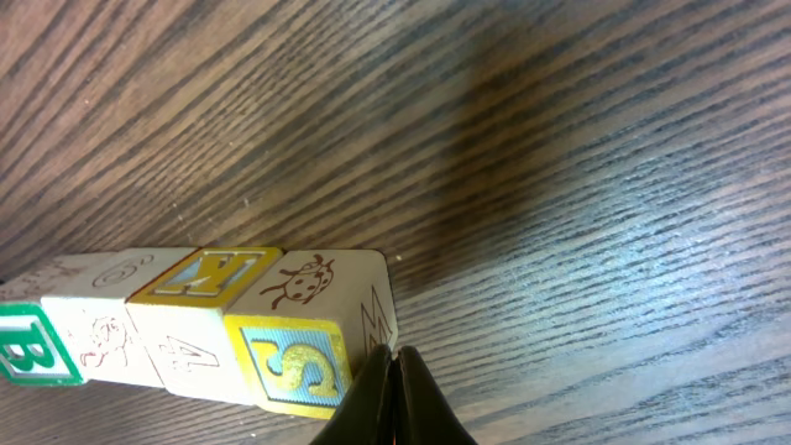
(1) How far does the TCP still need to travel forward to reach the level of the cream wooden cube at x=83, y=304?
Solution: 13 mm
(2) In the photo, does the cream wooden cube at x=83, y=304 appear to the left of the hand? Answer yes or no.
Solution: Yes
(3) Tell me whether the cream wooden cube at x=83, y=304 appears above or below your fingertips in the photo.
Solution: Above
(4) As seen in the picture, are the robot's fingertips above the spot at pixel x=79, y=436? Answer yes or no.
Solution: Yes
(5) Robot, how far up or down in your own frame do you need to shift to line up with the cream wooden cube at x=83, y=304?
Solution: Up 8 mm
